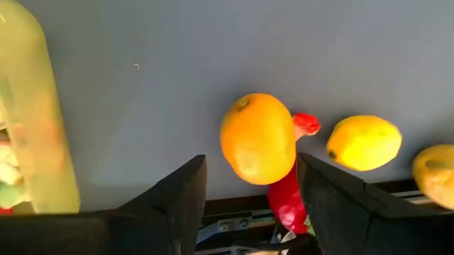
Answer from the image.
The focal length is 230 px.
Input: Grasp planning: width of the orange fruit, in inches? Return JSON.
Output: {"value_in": 2.1}
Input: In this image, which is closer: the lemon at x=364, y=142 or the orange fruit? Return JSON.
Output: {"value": "orange fruit"}
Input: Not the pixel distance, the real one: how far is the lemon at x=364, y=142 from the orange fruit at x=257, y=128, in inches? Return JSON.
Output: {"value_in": 4.1}
